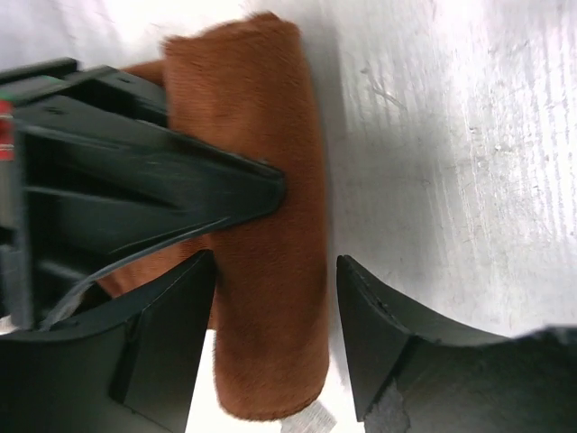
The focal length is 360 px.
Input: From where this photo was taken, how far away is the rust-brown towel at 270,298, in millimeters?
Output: About 134 mm
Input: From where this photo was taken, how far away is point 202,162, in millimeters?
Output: About 113 mm
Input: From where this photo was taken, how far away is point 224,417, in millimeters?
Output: About 244 mm
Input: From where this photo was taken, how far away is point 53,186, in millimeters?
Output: About 112 mm
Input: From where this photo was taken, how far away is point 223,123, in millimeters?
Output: About 118 mm
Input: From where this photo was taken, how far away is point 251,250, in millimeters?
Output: About 130 mm
